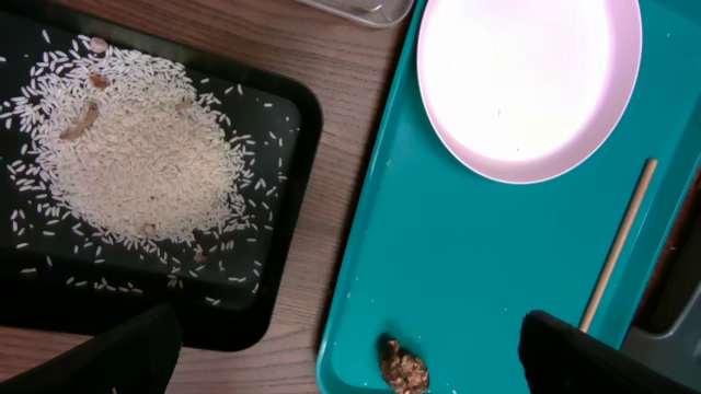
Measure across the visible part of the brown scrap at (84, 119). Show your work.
Actual size ≈ 3.0 cm
Endpoints: (67, 140), (97, 105)
Size in the image = √((97 − 67)² + (140 − 105)²) = 46 px
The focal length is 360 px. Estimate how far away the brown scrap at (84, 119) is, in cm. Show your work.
Distance = focal length × actual size ÷ size in the image = 360 × 3.0 ÷ 46 = 23.5 cm
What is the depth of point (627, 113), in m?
0.31
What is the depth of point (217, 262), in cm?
26.4
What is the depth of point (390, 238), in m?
0.29
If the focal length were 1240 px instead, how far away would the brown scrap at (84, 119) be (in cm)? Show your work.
Distance = focal length × actual size ÷ size in the image = 1240 × 3.0 ÷ 46 = 80.9 cm
